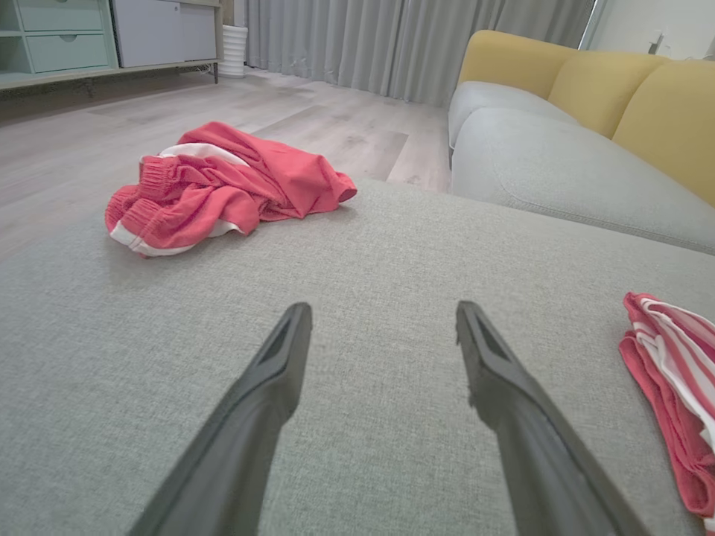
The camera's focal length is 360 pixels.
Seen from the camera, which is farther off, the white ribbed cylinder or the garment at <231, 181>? The white ribbed cylinder
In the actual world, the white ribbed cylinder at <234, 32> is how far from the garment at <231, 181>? 3.21 meters
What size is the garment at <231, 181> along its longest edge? 0.18 meters
